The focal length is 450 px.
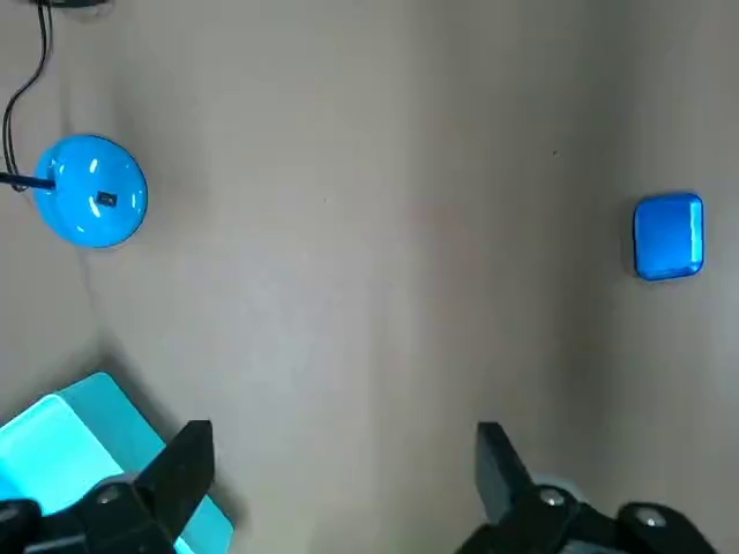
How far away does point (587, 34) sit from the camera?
54.8 cm

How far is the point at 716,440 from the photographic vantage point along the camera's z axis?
63.7 centimetres

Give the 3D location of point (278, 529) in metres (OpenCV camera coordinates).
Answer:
(-0.137, 0.364, 0.659)

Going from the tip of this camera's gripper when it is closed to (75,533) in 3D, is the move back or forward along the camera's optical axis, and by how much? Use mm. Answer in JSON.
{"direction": "back", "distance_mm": 67}

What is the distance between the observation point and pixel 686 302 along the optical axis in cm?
60.6

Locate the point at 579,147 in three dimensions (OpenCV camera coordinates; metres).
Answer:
(0.266, -0.175, 0.571)

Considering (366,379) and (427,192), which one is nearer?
(427,192)

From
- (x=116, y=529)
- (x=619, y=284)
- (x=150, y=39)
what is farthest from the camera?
(x=619, y=284)

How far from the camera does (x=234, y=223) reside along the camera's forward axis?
58.3 centimetres

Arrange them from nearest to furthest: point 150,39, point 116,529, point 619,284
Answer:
1. point 116,529
2. point 150,39
3. point 619,284

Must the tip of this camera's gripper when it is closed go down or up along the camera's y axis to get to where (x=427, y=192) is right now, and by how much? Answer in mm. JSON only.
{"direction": "up", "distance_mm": 168}

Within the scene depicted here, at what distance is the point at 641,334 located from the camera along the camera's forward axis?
61.2 centimetres

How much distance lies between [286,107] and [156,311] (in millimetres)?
320

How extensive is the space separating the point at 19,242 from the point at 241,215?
29.9 centimetres

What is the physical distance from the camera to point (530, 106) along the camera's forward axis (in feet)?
1.843

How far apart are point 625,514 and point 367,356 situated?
0.528m

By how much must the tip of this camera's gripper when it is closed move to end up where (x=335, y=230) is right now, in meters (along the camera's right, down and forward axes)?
(-0.039, -0.120, 0.430)

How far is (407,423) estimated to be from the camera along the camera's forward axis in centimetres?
63.1

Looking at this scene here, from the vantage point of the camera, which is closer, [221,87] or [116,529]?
[116,529]

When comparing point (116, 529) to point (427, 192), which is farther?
point (427, 192)

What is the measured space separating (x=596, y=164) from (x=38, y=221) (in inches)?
28.71

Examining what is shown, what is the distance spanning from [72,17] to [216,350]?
0.447 meters

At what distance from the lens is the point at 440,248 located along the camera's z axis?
0.591 meters

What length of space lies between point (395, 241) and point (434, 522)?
418 millimetres

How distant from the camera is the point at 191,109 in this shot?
1.835 ft

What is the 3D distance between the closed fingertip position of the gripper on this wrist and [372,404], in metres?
0.485

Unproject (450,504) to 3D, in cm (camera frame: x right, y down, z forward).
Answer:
(11.6, 32.5, 65.3)
